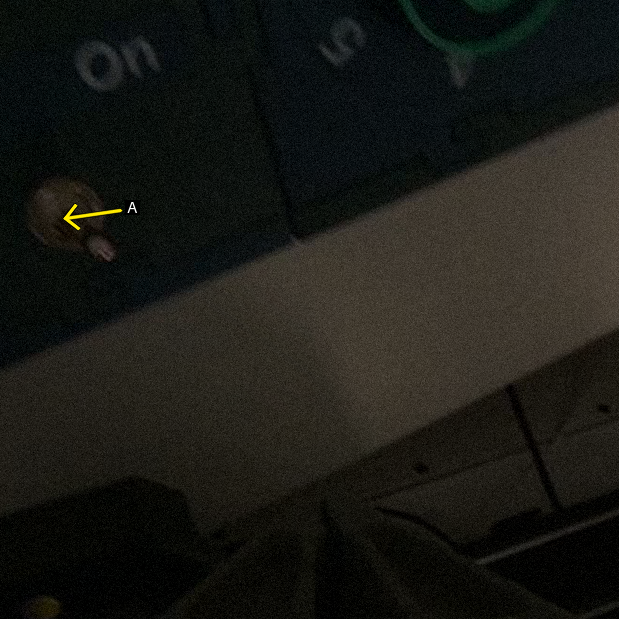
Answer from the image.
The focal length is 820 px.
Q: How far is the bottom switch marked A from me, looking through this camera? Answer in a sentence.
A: Along the camera's viewing axis, the bottom switch marked A is 7 inches out.
